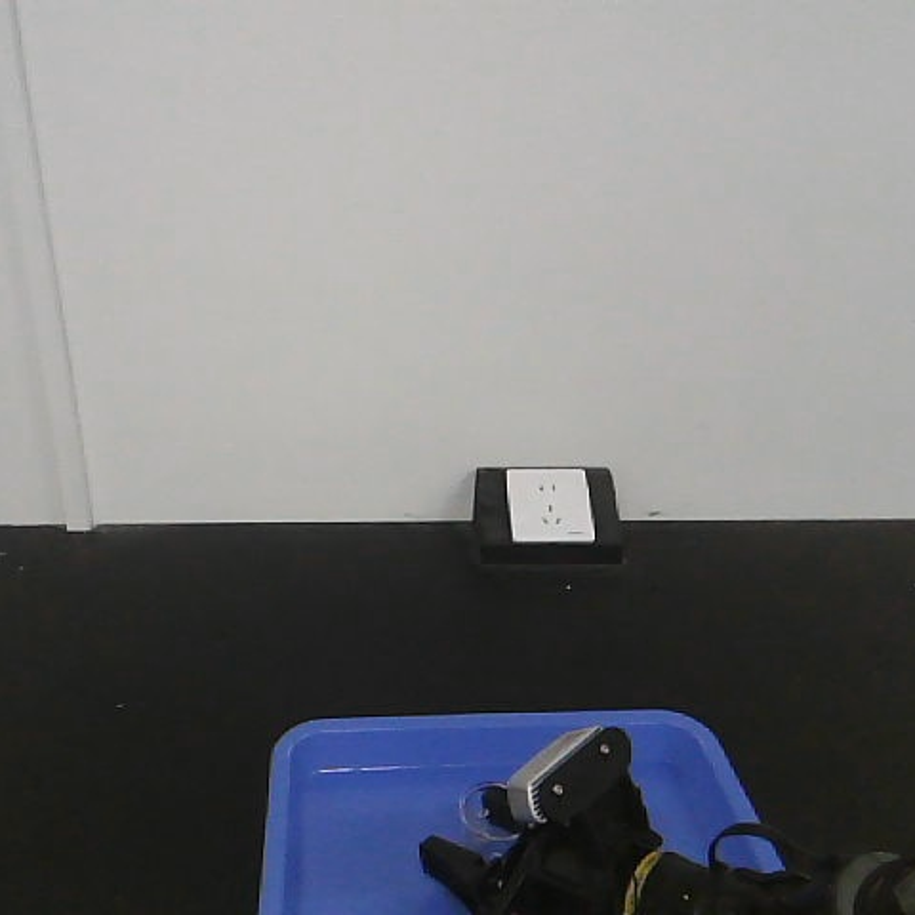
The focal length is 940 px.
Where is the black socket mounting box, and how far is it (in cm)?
(525, 517), 97.0 cm
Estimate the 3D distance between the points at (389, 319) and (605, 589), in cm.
35.0
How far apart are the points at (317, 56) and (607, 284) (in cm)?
35.3
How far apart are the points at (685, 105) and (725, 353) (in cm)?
25.4
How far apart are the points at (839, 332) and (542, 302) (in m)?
0.314
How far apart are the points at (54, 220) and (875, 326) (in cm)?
83.4
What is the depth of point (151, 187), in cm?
89.7
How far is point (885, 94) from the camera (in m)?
0.875
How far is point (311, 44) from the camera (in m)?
0.850
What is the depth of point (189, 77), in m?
0.857
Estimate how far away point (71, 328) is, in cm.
95.1
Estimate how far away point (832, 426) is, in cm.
102.1
